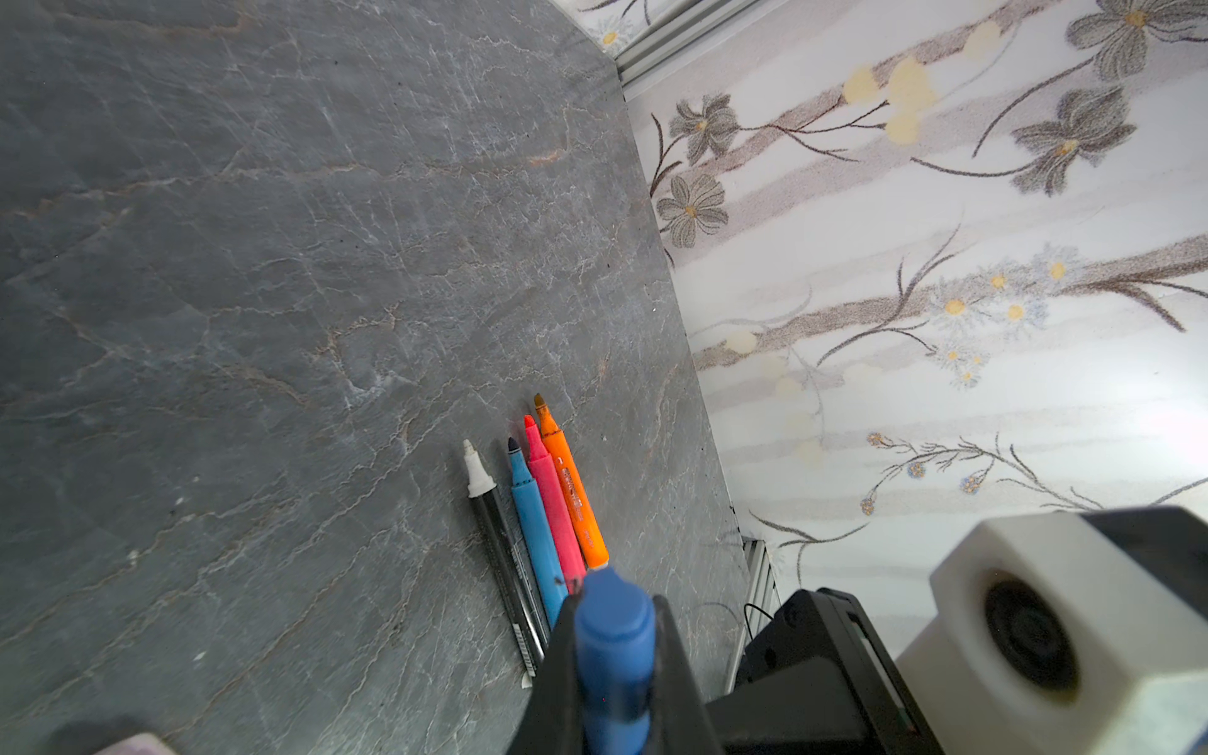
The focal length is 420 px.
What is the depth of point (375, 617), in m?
0.168
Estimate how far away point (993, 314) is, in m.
0.512
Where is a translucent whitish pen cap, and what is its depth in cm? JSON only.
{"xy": [480, 480], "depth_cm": 21.3}
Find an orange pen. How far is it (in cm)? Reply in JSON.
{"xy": [585, 525], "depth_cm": 27.5}
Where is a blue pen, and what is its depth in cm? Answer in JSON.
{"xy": [614, 617], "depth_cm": 6.8}
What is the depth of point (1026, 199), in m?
0.477
